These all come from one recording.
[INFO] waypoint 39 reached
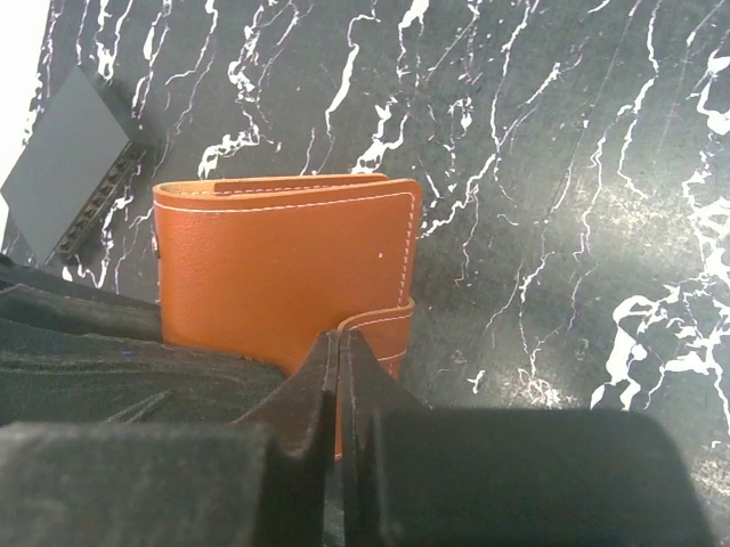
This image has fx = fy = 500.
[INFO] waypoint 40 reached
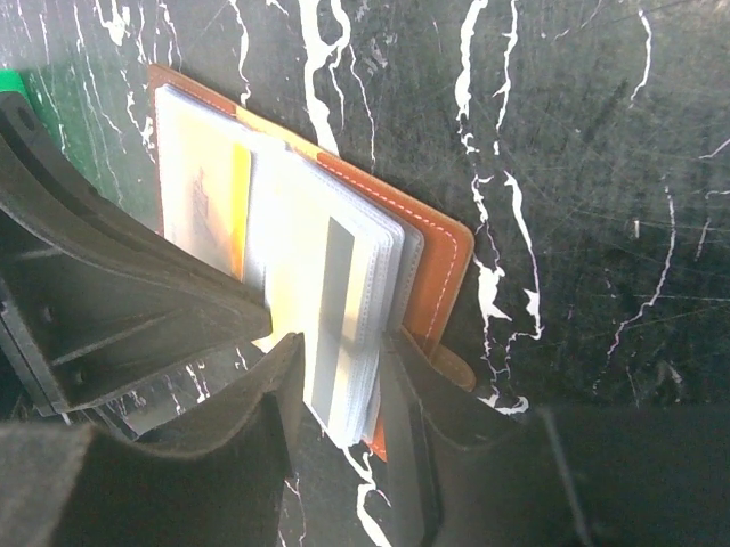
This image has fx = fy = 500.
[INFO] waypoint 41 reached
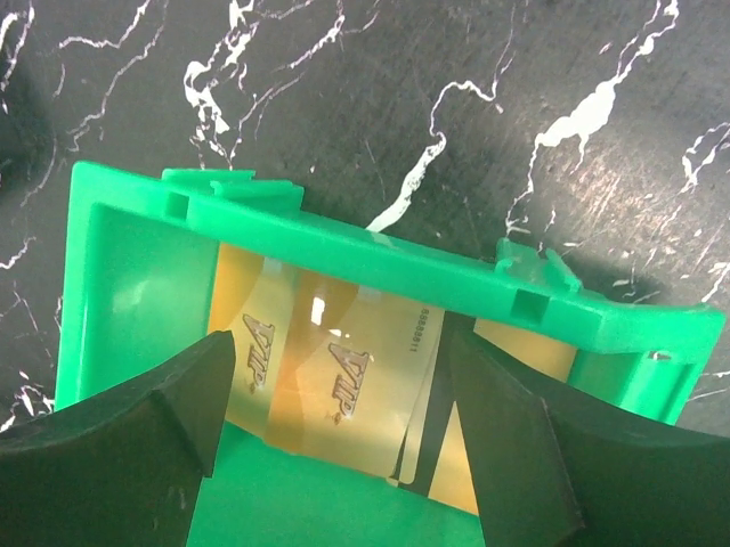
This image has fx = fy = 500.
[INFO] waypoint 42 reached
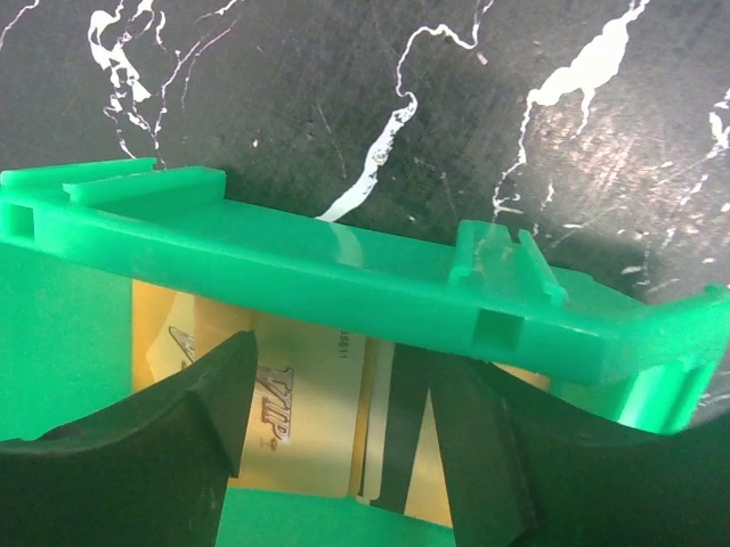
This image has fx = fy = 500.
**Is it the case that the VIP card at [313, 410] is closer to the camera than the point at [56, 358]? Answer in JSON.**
{"result": false}

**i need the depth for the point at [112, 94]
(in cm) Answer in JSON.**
{"result_cm": 16}

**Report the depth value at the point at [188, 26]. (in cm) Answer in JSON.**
{"result_cm": 15}

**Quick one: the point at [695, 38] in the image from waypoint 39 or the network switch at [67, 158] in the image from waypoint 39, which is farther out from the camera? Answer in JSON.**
{"result": "network switch at [67, 158] in the image from waypoint 39"}

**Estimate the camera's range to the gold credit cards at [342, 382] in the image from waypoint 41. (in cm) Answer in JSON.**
{"result_cm": 19}

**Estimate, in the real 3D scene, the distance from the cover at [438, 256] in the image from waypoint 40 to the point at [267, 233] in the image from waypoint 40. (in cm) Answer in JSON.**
{"result_cm": 7}

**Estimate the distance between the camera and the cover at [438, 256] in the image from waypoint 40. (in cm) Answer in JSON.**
{"result_cm": 14}

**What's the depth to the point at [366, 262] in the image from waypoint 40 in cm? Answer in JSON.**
{"result_cm": 14}

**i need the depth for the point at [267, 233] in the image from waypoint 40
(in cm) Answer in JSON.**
{"result_cm": 18}

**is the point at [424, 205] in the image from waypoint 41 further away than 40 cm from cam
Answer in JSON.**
{"result": false}

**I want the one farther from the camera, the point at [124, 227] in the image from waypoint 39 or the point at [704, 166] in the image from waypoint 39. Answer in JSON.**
{"result": "point at [124, 227] in the image from waypoint 39"}

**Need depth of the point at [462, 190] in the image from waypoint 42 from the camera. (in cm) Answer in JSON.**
{"result_cm": 15}

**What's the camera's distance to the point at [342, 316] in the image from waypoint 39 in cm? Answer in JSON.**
{"result_cm": 15}

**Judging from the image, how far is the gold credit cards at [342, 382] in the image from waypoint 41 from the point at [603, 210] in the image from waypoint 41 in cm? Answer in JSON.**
{"result_cm": 11}

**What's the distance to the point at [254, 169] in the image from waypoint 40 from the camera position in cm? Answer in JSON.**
{"result_cm": 17}

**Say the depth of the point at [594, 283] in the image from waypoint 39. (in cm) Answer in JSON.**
{"result_cm": 29}

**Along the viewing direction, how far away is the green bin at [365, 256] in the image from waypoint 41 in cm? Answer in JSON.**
{"result_cm": 11}

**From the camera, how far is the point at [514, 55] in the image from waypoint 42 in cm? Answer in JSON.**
{"result_cm": 14}

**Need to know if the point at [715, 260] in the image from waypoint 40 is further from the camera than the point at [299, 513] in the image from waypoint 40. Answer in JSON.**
{"result": false}

